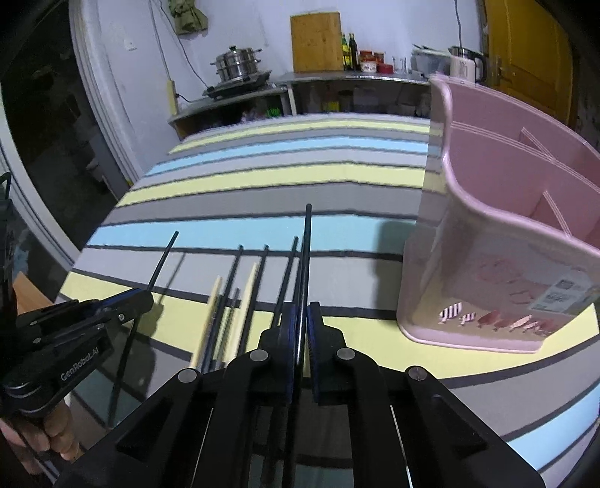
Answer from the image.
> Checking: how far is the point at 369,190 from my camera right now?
9.5 inches
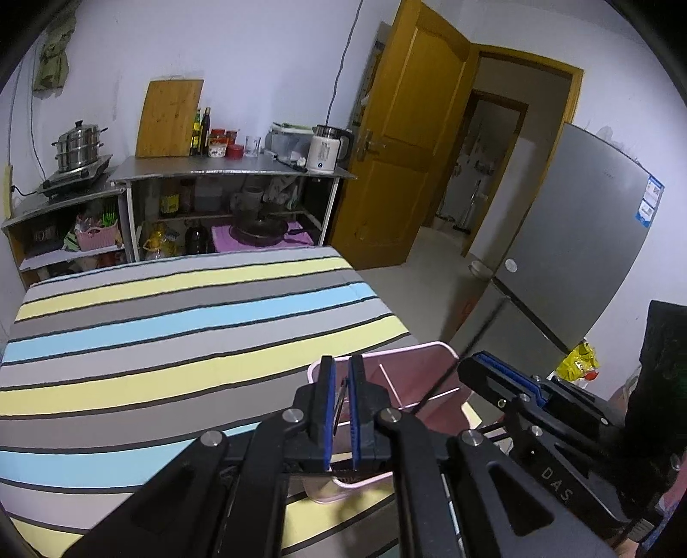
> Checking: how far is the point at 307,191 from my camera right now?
62.8 inches
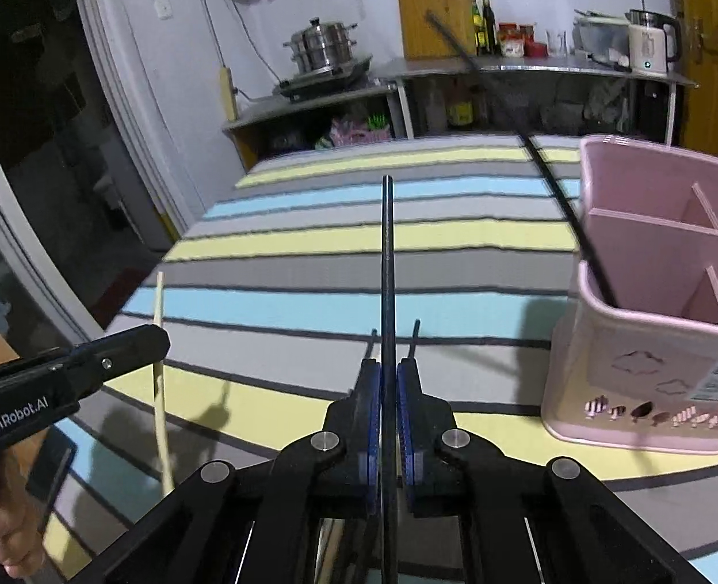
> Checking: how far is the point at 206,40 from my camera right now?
42.6 inches
